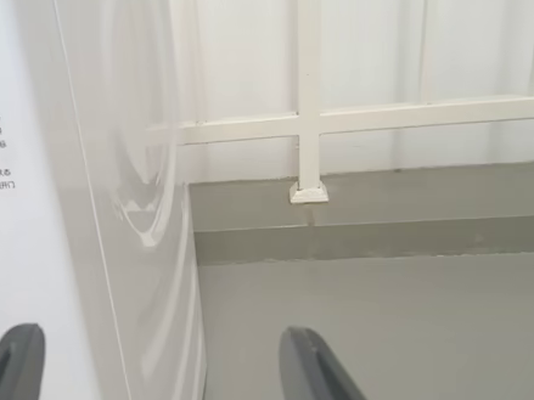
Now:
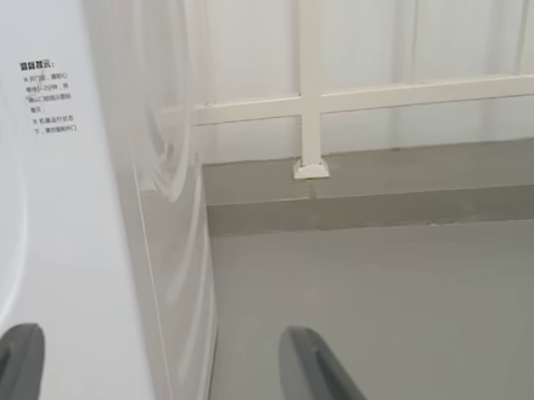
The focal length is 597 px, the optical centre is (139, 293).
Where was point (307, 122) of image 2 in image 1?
[304, 143]
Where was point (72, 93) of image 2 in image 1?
[7, 140]
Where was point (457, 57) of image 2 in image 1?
[465, 75]
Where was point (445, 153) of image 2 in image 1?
[451, 177]
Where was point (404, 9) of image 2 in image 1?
[409, 23]
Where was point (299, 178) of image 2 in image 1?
[296, 202]
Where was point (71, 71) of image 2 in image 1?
[4, 112]
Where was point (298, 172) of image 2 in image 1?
[295, 195]
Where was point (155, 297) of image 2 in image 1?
[125, 378]
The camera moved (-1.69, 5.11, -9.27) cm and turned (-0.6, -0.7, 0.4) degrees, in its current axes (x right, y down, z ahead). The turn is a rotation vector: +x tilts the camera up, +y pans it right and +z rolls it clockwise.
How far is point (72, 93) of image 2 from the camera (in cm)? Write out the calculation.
In image 1: (7, 140)
Lens distortion: small
Without the rotation = (7, 140) rotated by (0.6, 0.7, -0.4) degrees = (13, 135)
Disparity in x = 13 - 72 = -59 px
Pixels from centre = 13 - 139 = -126 px
Depth = (focal length * move right - pixels from centre * move ahead) / disparity = (597 * (-1.69) - (-126) * (-9.27)) / (-59) = (-1008.93 - 1168.02) / (-59) = -2176.95 / (-59) = 36.9 cm
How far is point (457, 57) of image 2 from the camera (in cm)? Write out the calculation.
In image 1: (465, 75)
Lens distortion: too large to triangulate
Depth by eye: about 120.4 cm
